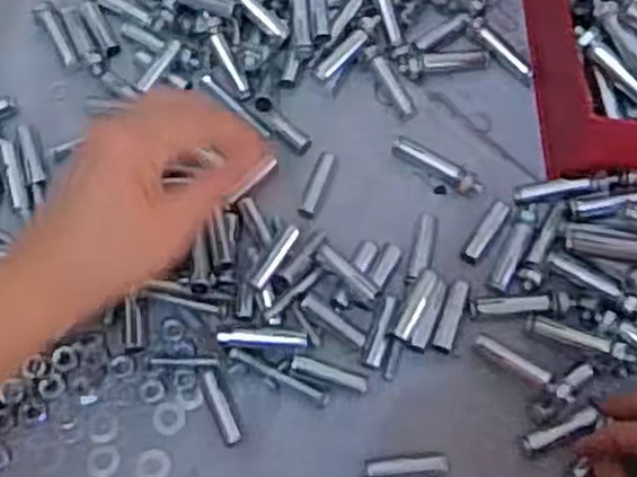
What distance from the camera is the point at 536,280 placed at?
48.1cm

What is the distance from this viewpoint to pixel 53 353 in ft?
1.538

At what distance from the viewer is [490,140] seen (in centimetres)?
52.2

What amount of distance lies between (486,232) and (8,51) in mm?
309

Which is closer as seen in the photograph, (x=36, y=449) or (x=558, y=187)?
(x=36, y=449)

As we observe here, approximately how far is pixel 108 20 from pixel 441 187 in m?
0.230

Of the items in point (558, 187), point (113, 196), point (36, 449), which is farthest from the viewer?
point (558, 187)

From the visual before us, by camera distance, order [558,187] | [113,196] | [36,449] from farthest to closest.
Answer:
[558,187] > [36,449] > [113,196]

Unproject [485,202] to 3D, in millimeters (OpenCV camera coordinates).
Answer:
(93, -21, 504)

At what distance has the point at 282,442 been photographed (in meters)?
0.454

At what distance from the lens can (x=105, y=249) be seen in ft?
1.246

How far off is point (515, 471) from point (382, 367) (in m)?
0.081

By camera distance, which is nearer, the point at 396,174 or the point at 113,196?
the point at 113,196

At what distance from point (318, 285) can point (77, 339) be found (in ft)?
0.430

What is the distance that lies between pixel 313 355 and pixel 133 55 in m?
0.216

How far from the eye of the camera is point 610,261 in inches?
18.51

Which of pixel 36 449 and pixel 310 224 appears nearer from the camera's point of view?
pixel 36 449

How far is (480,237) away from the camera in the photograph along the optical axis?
0.497 meters

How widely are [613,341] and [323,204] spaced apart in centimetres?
16.8

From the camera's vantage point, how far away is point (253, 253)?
1.602 feet

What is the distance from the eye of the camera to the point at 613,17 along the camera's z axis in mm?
449

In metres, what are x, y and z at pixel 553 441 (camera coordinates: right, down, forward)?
(0.115, 0.099, 0.450)

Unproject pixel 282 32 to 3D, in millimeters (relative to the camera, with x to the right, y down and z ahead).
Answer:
(-22, -126, 538)
